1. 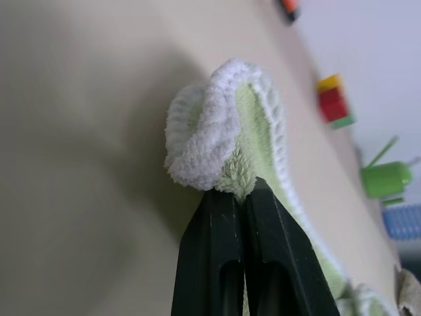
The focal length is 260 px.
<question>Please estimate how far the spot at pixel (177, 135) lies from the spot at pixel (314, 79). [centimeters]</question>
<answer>48.6</answer>
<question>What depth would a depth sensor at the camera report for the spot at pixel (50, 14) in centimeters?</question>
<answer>9.0</answer>
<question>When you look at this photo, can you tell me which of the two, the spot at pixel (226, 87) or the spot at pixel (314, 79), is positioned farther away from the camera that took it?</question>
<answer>spot at pixel (314, 79)</answer>
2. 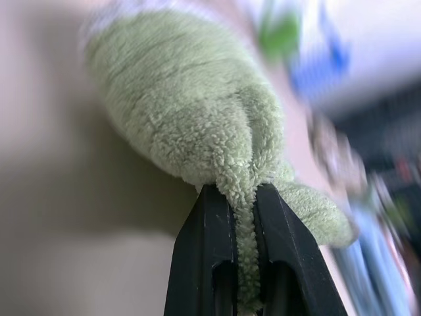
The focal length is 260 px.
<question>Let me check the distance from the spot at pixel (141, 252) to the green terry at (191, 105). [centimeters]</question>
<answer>6.8</answer>
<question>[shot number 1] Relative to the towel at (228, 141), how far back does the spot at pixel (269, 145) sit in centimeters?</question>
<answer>5.4</answer>
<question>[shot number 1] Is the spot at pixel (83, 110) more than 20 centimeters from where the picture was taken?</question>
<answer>No</answer>
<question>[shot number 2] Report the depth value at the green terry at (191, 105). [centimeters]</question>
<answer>8.5</answer>
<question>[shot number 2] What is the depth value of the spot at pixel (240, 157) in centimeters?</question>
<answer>7.4</answer>
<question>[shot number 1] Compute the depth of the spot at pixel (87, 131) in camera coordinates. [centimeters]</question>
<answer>8.7</answer>
